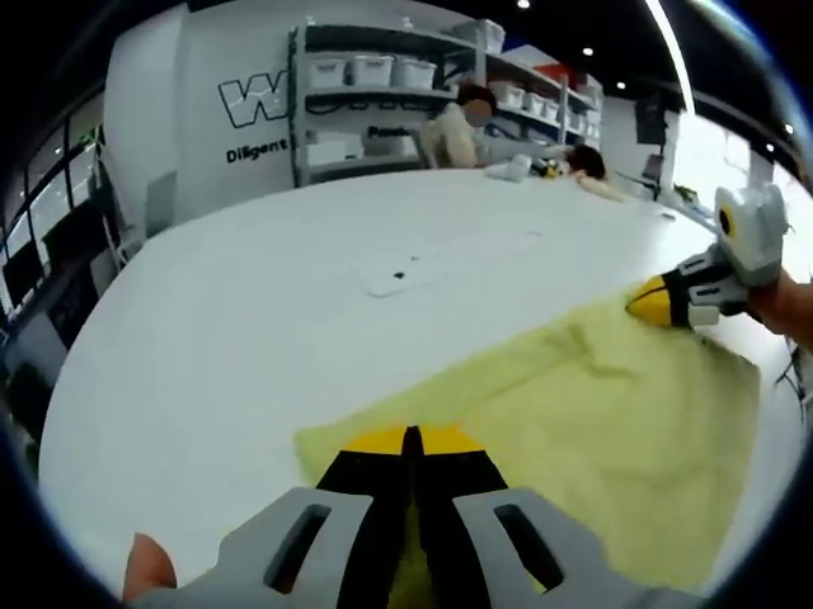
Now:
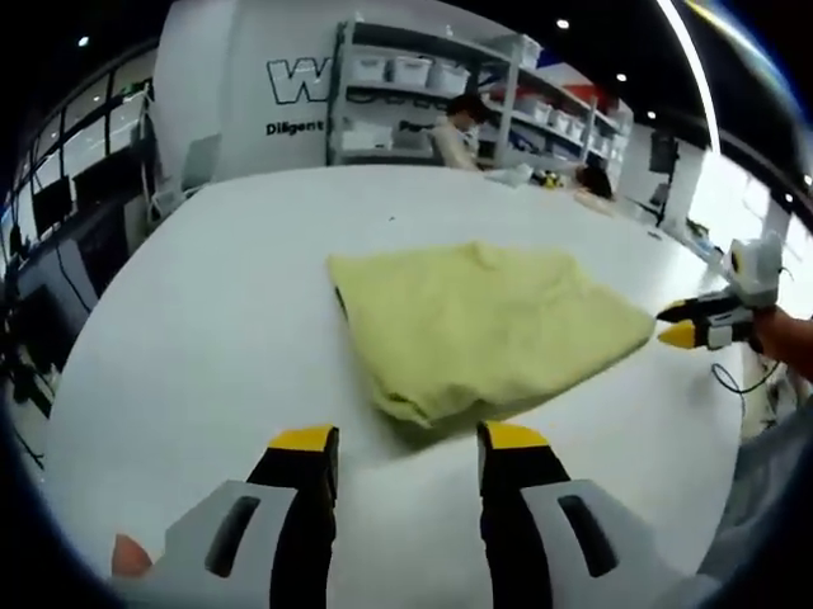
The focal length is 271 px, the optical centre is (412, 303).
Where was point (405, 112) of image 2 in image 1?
[372, 116]
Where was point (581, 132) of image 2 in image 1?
[556, 113]
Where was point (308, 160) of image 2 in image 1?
[273, 184]
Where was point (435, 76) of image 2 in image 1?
[399, 73]
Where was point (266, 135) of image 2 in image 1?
[226, 163]
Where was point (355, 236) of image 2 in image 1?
[336, 337]
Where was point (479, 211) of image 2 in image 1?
[512, 230]
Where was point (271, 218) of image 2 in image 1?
[200, 301]
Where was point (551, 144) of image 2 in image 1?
[527, 128]
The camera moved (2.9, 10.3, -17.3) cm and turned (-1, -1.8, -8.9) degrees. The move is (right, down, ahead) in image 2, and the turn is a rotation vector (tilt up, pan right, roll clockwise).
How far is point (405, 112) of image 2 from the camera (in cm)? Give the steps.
Same point in image 1: (372, 116)
Lens distortion: too large to triangulate
Depth ≈ 219.5 cm
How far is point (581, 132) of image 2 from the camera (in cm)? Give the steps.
Same point in image 1: (556, 113)
Lens distortion: too large to triangulate
Depth ≈ 243.9 cm
